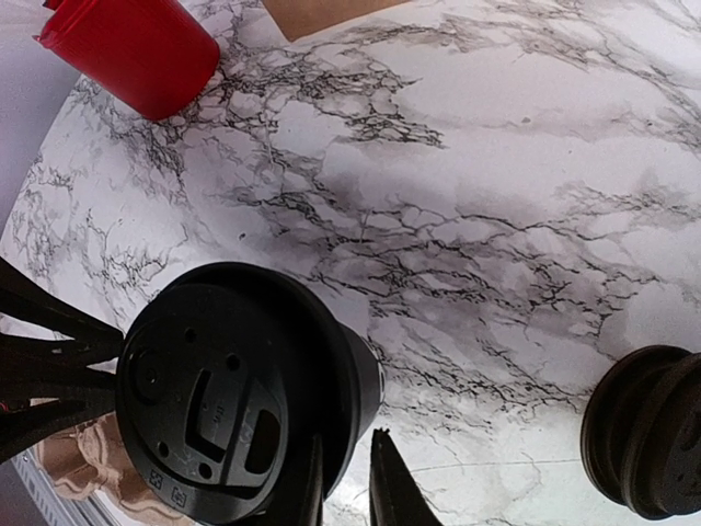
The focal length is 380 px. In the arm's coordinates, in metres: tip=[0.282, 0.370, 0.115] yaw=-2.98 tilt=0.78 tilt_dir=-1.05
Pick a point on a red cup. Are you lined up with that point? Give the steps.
Red cup: at (149, 54)
Going straight down, the gripper lands at: (345, 451)
Offset right in the image ~ -0.176 m
Offset up in the image ~ 0.255 m
Image right, in the arm's axes = (cos(yaw), sin(yaw)) = (cos(-2.98), sin(-2.98)) = (-0.987, -0.161)
Image up, in the arm's axes = (-sin(yaw), cos(yaw)) = (0.161, -0.987)
Move = offset right * image right + offset up * image up = -0.176 * (-0.987, -0.161) + 0.255 * (0.161, -0.987) = (0.215, -0.223) m
New position = tip + move = (0.282, 0.370) + (0.215, -0.223) = (0.497, 0.147) m
Length of the move = sqrt(0.215**2 + (-0.223)**2) = 0.310 m
Lined up (within 0.02 m)? 0.310 >= 0.02, so no
